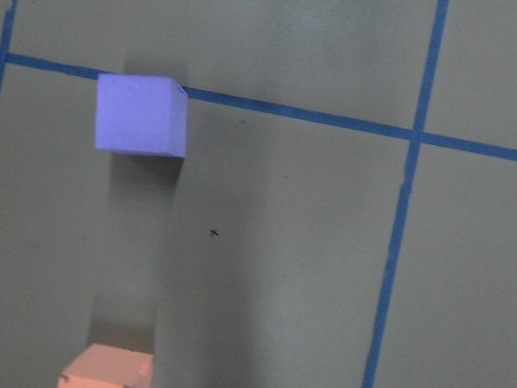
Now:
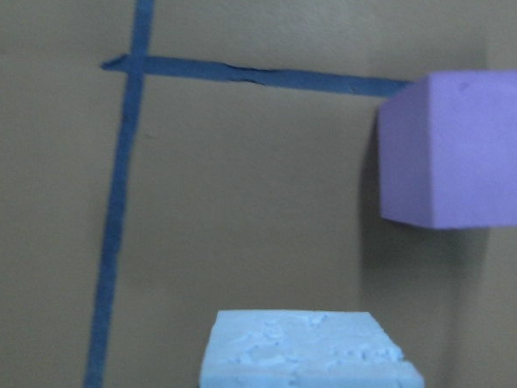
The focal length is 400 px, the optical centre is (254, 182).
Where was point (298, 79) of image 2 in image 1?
[85, 72]
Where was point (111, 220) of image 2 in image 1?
out of view
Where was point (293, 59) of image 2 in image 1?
[84, 60]
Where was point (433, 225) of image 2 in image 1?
[97, 147]
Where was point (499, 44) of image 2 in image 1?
[201, 59]
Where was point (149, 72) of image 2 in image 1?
[8, 62]
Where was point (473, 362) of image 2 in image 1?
[168, 239]
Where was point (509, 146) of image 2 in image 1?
[133, 111]
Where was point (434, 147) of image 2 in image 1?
[101, 109]
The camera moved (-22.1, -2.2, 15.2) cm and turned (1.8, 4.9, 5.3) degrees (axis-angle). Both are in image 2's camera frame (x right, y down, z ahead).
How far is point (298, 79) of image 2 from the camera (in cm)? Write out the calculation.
Match in image 1: (85, 72)
Lens distortion: small
Corrected for the turn = (85, 72) rotated by (-1.8, -4.9, -5.3) degrees = (35, 99)
Disparity in x = 35 − 298 = -263 px
Pixels from centre = 35 − 254 = -219 px
Depth = (focal length × move right − pixels from centre × move ahead) ÷ disparity = (400 × (-22.1) − (-219) × 15.2) ÷ (-263) = (-8840 − (-3328.8)) ÷ (-263) = -5511.2 ÷ (-263) = 21.0 cm
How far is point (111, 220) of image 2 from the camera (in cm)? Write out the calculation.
Match in image 1: out of view, so can't triangulate
Depth ≈ 20.8 cm
